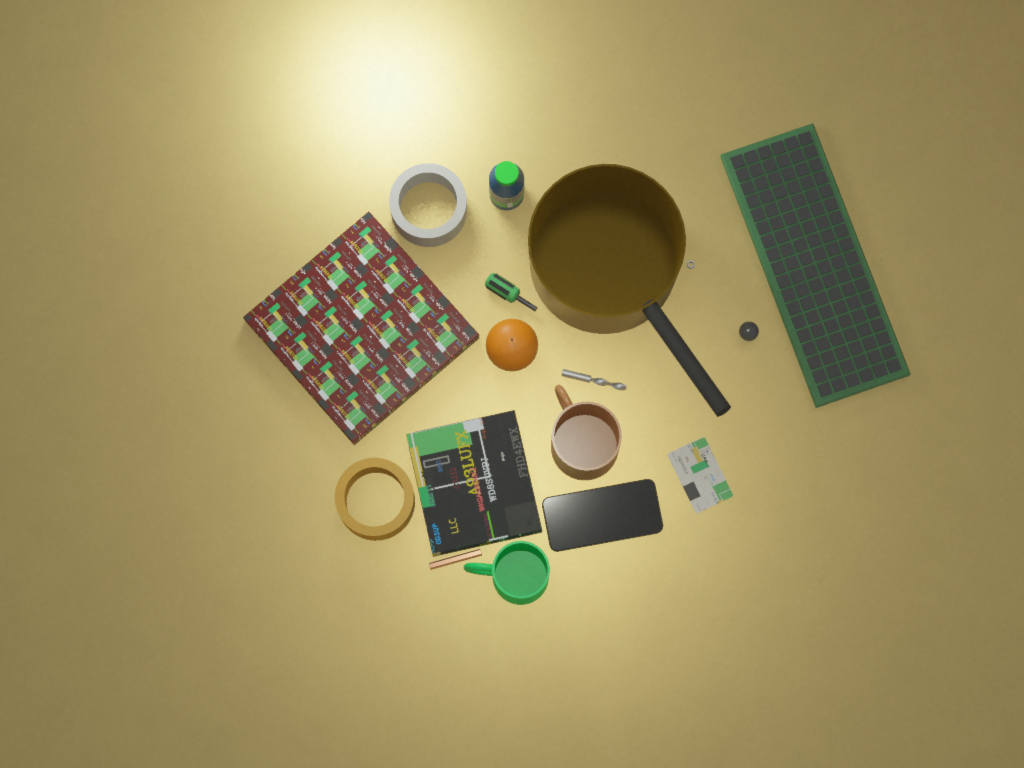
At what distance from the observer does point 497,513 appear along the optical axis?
121.62 inches

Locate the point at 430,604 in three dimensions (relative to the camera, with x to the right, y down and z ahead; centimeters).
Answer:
(-10.4, 28.1, 309.6)

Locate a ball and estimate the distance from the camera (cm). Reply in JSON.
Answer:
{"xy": [748, 331], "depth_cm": 313.8}

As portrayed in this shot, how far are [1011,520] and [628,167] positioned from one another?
668mm

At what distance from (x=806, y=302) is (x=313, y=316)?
63.9 centimetres

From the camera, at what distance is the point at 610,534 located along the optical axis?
10.187 feet

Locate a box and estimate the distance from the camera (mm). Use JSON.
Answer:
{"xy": [361, 327], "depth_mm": 3139}

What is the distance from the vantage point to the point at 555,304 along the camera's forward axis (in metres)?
3.093

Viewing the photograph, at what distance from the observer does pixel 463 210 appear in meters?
3.145

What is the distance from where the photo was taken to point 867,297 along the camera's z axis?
10.351 feet

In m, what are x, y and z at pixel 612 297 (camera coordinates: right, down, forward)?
(0.131, -0.113, 3.168)

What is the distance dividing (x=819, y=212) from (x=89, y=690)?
44.24 inches

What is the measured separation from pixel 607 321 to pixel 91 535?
0.715m

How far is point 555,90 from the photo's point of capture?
3.226m

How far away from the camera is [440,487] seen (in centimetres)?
309.6

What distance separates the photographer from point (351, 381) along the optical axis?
123.05 inches
